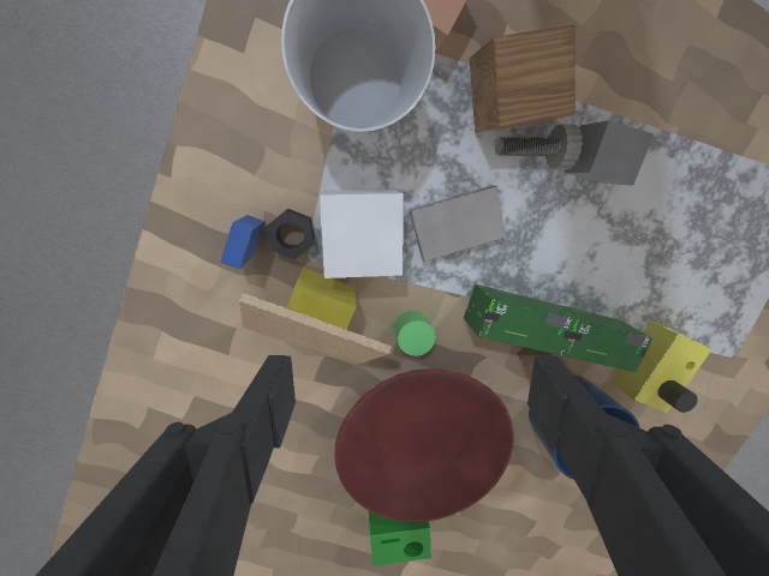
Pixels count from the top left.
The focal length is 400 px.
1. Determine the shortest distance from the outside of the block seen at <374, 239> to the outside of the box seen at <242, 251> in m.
0.055
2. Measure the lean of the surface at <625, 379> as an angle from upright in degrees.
0
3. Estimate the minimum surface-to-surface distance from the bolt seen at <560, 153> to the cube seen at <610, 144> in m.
0.008
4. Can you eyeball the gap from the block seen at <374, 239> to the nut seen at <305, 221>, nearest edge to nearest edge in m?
0.010
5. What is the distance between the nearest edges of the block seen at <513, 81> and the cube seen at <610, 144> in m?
0.039
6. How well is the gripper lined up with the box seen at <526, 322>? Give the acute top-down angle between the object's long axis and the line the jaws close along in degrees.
15
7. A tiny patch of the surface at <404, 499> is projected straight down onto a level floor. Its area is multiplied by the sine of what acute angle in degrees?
35
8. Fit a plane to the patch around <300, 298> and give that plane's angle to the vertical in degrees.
90
